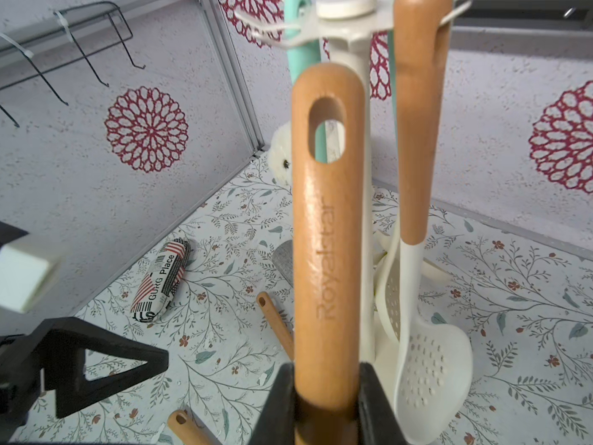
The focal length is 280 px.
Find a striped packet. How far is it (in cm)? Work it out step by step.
Location: (162, 279)
Edges: (147, 272), (176, 288)
Apparent span = √((176 - 147)² + (288 - 272)²) = 33 px
Real span ≈ 6.0 cm
Depth = focal length · real span / apparent span = 280 · 6.0 / 33 = 50.9 cm
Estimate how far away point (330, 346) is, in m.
0.075
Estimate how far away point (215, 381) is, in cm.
42.4
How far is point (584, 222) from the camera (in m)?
0.477
